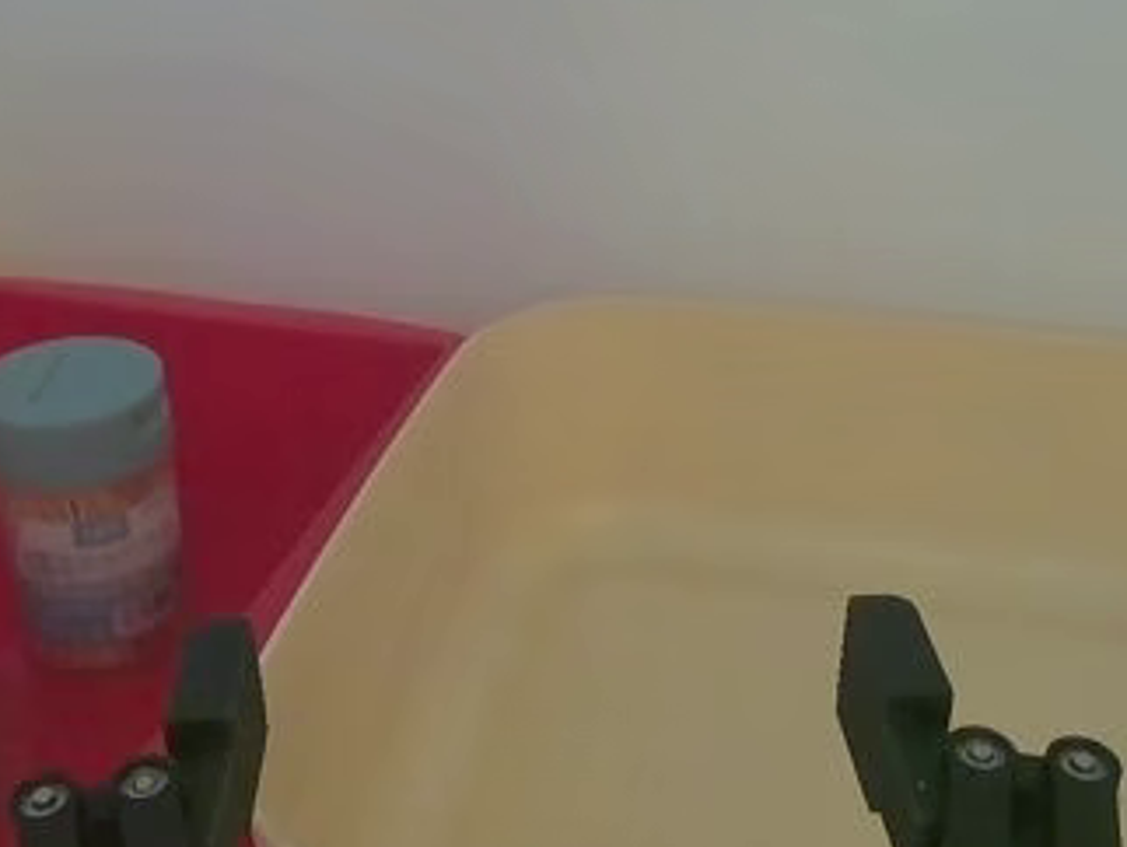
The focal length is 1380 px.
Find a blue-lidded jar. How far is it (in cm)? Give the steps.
Position in the image: (75, 414)
Endpoints: (58, 339), (113, 667)
Apparent size = √((113 - 58)² + (667 - 339)²) = 333 px
Physical size ≈ 9.0 cm
Distance = focal length × physical size / apparent size = 1380 × 9.0 / 333 = 37.3 cm
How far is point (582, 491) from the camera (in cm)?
43.8
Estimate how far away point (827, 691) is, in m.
0.377
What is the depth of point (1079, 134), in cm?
36.6
